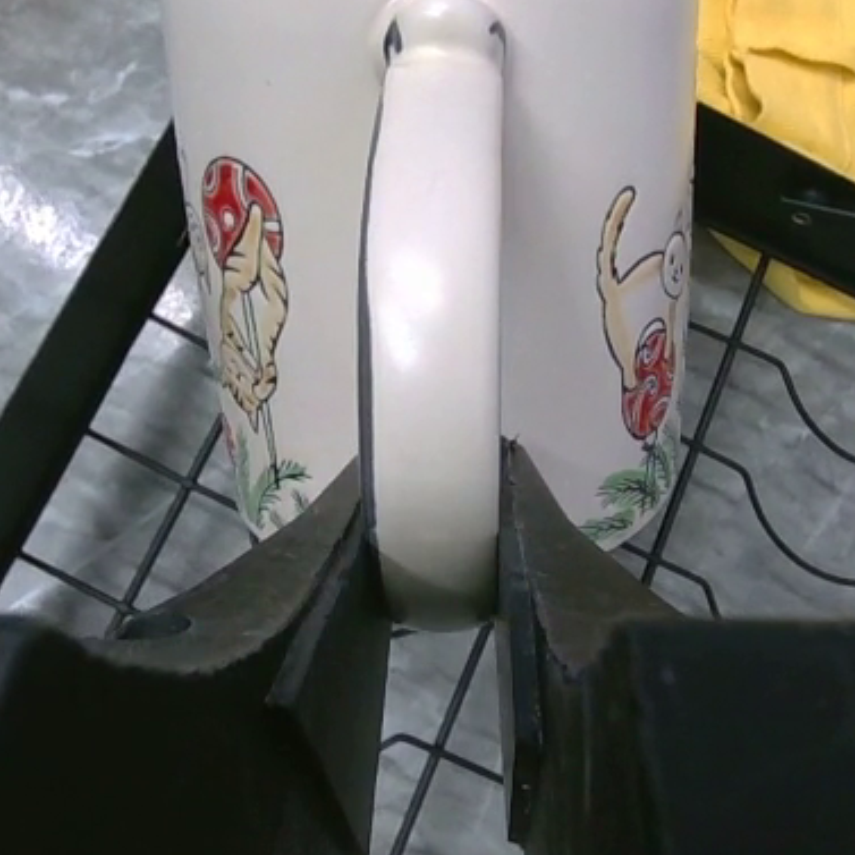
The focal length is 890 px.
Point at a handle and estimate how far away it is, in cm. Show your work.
Position in the image: (429, 216)
Opposite edges: (359, 307), (497, 309)
Apparent size = √((497 − 359)² + (309 − 307)²) = 138 px
True size ≈ 1.7 cm
Depth = focal length × true size / apparent size = 890 × 1.7 / 138 = 11.0 cm
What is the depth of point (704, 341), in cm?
29.5
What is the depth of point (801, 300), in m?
0.296
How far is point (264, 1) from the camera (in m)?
0.131
